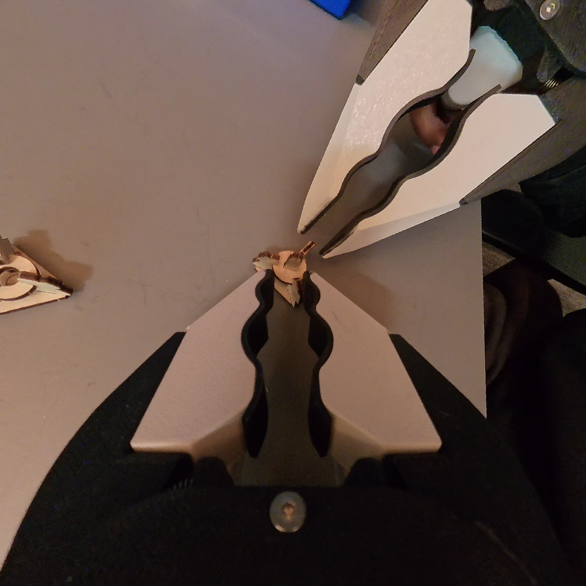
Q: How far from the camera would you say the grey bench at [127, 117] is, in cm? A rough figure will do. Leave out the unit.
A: 16
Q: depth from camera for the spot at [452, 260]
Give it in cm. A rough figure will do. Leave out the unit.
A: 22
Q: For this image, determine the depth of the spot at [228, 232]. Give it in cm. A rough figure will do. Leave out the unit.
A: 16
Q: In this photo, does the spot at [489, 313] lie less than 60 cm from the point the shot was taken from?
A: Yes.
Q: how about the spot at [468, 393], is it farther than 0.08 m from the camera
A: Yes.
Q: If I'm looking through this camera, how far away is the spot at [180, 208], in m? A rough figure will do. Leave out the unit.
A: 0.16
